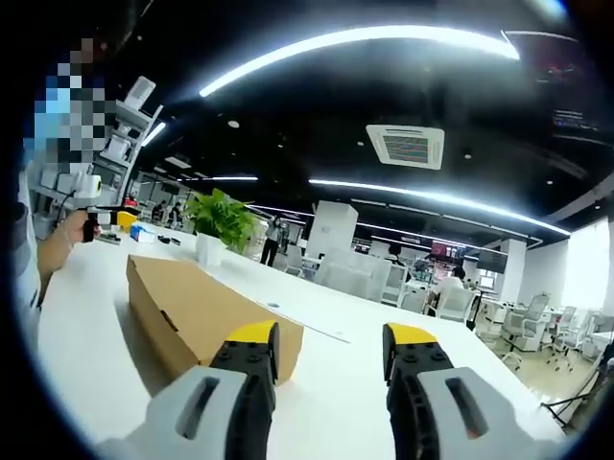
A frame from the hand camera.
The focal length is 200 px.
Camera distance of the plant at pixel [219, 225]?
0.76 metres
What distance is pixel [390, 215] from the camera at?
5.13 metres
Estimate depth: pixel [278, 68].
1.68 metres
Distance from pixel [278, 68] to the plant at pixel [219, 225]?
2.06 metres
When you look at this picture and think about how far things are from the camera, which would you say is nearer, pixel [332, 70] or pixel [184, 182]?
pixel [332, 70]
I need the depth offset of pixel [226, 129] relative to pixel [270, 293], please.
2.47 metres
